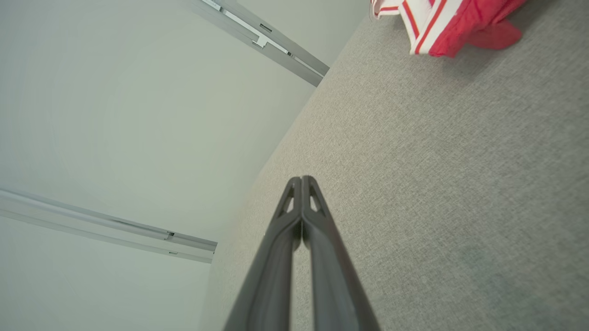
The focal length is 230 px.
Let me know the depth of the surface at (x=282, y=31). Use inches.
It's 25.4 in away.

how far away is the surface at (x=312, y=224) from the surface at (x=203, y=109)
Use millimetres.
About 785 mm, straight-line.

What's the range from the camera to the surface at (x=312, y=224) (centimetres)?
I'd estimate 7.8 cm.

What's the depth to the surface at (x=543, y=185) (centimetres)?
Approximately 11.4 cm.

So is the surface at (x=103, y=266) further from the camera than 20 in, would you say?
Yes

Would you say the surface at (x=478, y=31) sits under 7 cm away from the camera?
No

